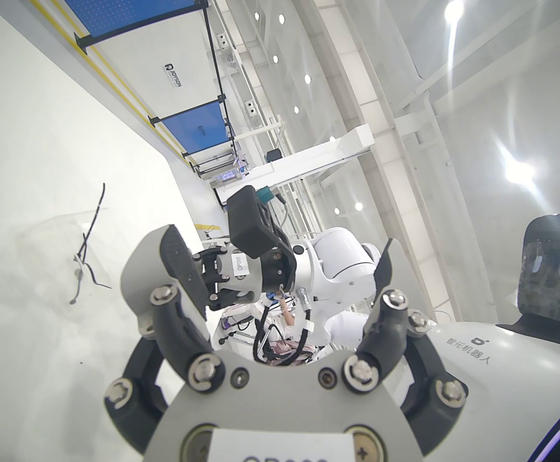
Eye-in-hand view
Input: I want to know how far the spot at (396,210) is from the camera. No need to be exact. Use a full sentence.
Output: The spot at (396,210) has a depth from the camera of 3.6 metres.
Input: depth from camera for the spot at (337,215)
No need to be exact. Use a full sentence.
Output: Along the camera's viewing axis, the spot at (337,215) is 5.7 metres out.
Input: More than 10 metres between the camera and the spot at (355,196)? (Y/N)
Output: N
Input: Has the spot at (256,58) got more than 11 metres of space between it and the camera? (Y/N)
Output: N
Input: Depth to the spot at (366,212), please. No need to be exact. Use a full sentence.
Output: The camera sees the spot at (366,212) at a depth of 4.5 metres.
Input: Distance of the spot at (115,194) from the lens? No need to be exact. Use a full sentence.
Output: The picture puts the spot at (115,194) at a depth of 0.4 metres.
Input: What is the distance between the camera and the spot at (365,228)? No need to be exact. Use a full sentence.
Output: The z-distance from the camera to the spot at (365,228) is 4.8 metres.
